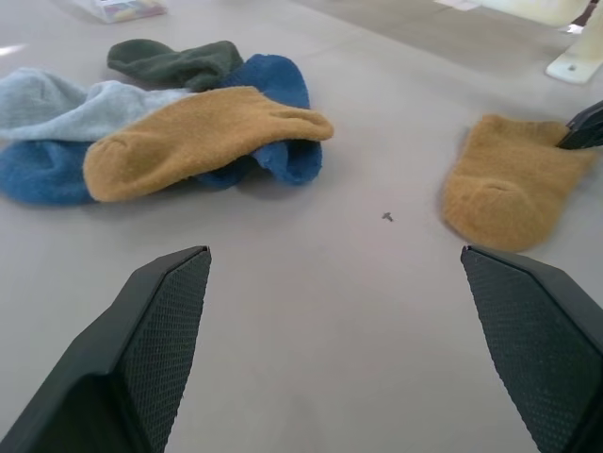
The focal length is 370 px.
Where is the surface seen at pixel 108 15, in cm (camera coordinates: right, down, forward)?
(-24.2, -27.0, 45.9)

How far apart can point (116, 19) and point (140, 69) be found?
18.0 cm

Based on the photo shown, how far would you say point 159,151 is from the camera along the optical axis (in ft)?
0.736

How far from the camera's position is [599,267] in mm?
228

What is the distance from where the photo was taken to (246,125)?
243 millimetres

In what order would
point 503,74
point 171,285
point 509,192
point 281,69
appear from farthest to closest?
point 503,74 → point 281,69 → point 509,192 → point 171,285

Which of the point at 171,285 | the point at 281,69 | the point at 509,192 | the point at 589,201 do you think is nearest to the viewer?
the point at 171,285

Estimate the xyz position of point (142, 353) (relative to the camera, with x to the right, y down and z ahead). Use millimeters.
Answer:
(-27, 21, 63)

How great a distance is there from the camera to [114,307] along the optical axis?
68 millimetres

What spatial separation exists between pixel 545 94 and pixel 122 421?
1.553ft

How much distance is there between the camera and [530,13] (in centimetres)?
38.2

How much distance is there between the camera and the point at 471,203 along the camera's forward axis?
230mm

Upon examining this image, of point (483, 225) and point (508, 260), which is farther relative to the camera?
point (483, 225)

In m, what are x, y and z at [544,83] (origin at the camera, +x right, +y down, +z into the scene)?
(0.271, -0.164, 0.408)

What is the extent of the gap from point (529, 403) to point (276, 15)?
1.832ft

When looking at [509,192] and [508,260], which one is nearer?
[508,260]

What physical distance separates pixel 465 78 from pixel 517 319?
39.6 cm

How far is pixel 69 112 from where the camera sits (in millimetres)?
265

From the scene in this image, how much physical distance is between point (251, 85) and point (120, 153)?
14.8 centimetres

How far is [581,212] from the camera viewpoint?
0.864 feet

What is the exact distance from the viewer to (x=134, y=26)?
1.488ft

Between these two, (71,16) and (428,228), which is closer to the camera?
(428,228)

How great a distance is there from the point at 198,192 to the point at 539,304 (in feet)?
0.706
